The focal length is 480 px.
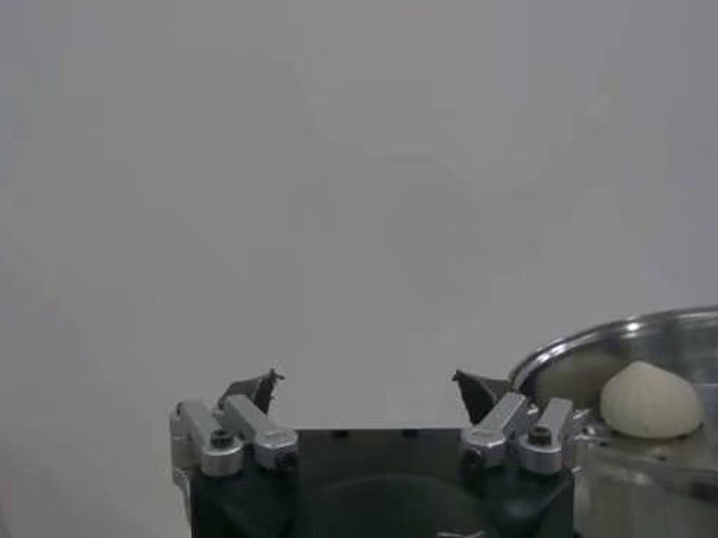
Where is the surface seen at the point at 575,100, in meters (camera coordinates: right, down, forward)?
(0.271, -0.212, 0.611)

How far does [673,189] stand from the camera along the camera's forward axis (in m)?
0.63

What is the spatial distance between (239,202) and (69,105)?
9.63 inches

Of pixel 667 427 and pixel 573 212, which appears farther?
pixel 573 212

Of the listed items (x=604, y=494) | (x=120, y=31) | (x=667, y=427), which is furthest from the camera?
(x=120, y=31)

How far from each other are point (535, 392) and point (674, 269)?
1.189 feet

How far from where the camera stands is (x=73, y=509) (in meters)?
0.67

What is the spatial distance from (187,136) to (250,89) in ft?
0.33

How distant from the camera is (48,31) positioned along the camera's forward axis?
1.899ft

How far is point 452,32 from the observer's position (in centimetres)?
59.6

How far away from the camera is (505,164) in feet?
2.04

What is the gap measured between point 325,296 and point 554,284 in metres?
0.30

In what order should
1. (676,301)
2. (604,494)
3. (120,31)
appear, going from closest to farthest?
(604,494), (120,31), (676,301)

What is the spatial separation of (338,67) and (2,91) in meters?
0.43

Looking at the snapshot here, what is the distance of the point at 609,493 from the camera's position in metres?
0.27

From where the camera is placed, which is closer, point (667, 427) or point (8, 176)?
point (667, 427)

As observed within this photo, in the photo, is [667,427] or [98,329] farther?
[98,329]

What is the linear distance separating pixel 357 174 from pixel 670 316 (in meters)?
0.37

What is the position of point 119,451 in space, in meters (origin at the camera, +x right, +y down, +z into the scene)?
(-0.339, 0.257, 0.662)

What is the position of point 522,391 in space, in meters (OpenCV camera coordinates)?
(0.137, 0.102, 0.406)

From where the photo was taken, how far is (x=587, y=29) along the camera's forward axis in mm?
599

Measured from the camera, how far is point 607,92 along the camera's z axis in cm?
61.0

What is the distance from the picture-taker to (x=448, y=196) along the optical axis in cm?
62.4
